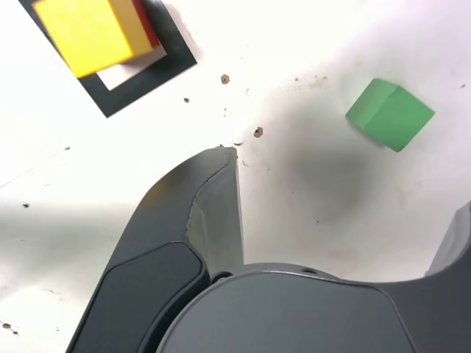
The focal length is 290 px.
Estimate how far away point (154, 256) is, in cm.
7.3
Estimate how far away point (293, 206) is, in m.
0.30
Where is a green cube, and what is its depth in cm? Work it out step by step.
Pixel: (386, 112)
Edge pixels: (362, 93), (416, 134)
Span in the image = sqrt((416 - 362)^2 + (134 - 93)^2) = 68 px
Physical span ≈ 5.3 cm
Depth = focal length * physical span / span in the image = 290 * 5.3 / 68 = 22.6 cm
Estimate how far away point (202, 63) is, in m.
0.24
